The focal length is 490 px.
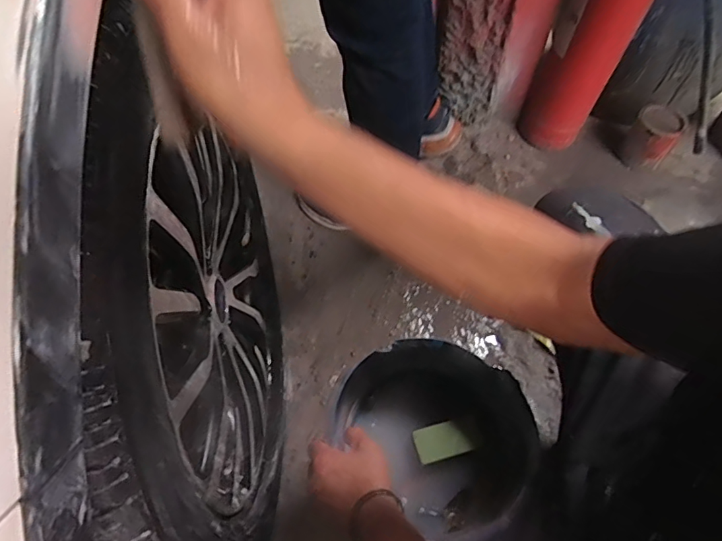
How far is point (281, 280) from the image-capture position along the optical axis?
3.314 ft

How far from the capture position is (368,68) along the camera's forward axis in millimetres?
698

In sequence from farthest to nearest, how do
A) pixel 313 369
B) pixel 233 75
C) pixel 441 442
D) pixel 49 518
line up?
pixel 313 369 → pixel 441 442 → pixel 233 75 → pixel 49 518

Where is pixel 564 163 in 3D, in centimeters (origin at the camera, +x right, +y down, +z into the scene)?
(45.4, -23.9, 109.8)

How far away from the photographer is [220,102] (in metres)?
0.274

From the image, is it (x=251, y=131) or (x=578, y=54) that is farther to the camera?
(x=578, y=54)

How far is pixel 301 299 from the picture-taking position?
39.67 inches

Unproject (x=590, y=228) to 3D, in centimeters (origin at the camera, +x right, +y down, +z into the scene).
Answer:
(26.1, -4.8, 56.0)

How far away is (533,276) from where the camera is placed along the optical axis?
345 mm

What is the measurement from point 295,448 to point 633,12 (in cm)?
93.6

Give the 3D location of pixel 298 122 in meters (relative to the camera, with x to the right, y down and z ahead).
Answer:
(-0.037, -0.088, 0.292)

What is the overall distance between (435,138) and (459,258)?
0.795 meters

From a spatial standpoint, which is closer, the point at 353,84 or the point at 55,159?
the point at 55,159

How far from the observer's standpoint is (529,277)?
0.346 metres

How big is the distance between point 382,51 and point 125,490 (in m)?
0.608

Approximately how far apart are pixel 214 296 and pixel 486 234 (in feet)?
1.276

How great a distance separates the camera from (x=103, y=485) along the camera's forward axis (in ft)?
0.980

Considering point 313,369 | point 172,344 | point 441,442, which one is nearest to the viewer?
point 172,344

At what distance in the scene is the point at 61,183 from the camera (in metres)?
0.202

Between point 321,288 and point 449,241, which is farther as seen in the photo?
point 321,288

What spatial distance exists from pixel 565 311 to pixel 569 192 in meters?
0.279

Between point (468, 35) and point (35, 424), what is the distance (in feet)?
3.415

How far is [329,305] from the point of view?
0.997 meters
